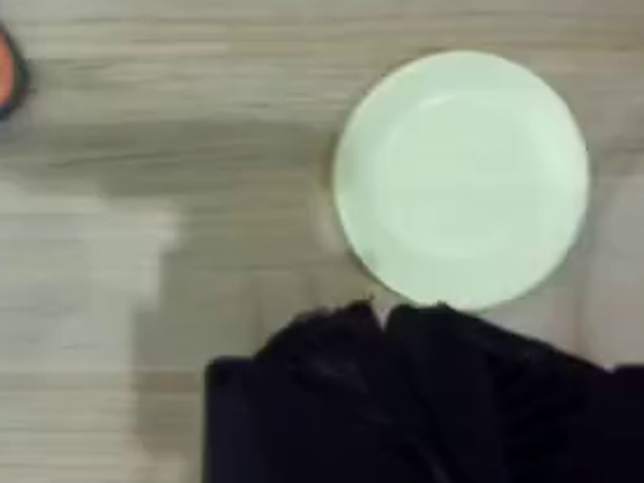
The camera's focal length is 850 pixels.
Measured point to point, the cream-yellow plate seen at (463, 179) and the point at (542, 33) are 7.7 centimeters apart.
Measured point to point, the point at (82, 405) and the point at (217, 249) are 9.2 centimeters apart.
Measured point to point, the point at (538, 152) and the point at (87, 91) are 20.4 centimeters apart.
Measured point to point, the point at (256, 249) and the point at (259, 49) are 8.9 centimeters apart.
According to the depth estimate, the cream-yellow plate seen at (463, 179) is 39.8 centimeters from the camera.
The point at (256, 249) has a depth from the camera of 38.0 centimeters.
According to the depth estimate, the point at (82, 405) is 36.2 centimeters from the camera.
